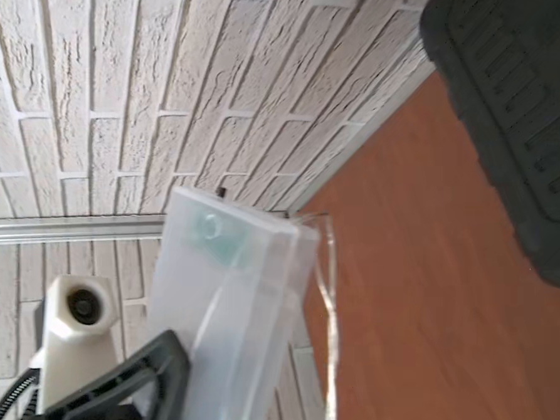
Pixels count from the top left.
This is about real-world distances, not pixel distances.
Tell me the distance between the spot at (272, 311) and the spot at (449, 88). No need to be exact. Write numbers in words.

thirty-seven centimetres

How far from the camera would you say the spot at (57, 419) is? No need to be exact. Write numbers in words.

sixteen centimetres

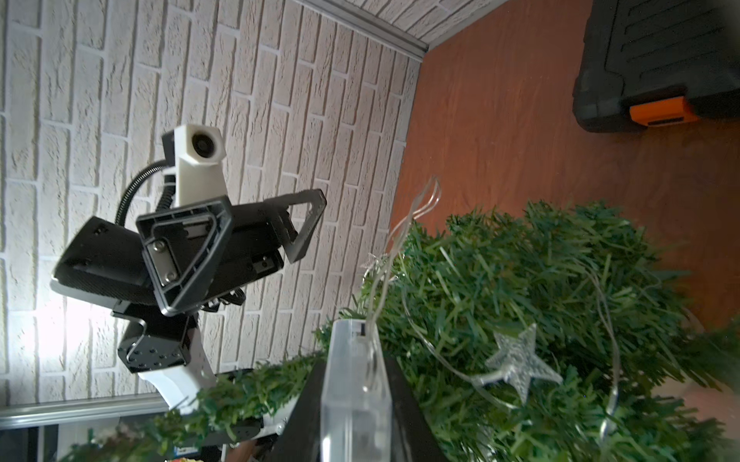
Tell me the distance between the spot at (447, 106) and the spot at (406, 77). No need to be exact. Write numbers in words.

twenty-five centimetres

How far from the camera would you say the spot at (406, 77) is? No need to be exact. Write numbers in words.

seventy-eight centimetres

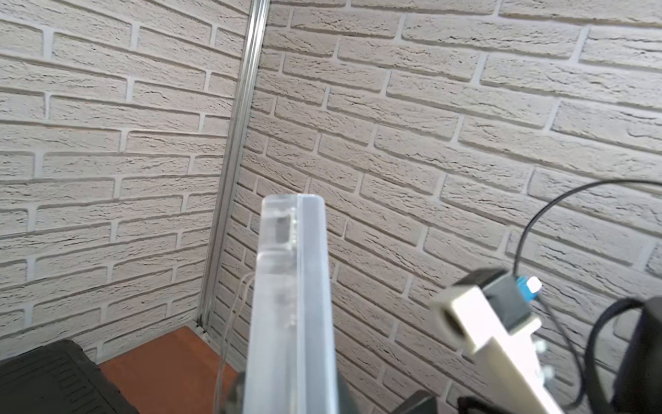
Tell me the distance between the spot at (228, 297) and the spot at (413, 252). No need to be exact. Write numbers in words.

fifty-three centimetres

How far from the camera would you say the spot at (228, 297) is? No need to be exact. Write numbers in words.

ninety-four centimetres

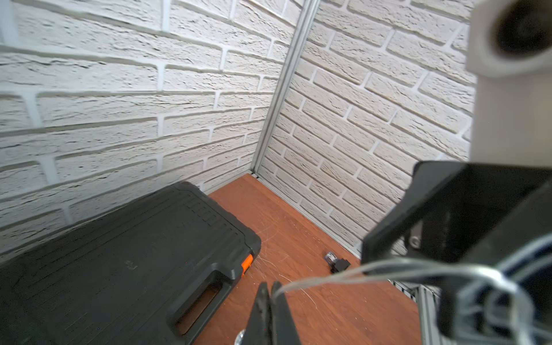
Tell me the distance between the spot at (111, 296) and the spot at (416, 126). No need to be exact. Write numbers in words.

seventy-four centimetres

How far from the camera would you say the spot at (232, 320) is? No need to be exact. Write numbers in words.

thirty-nine centimetres

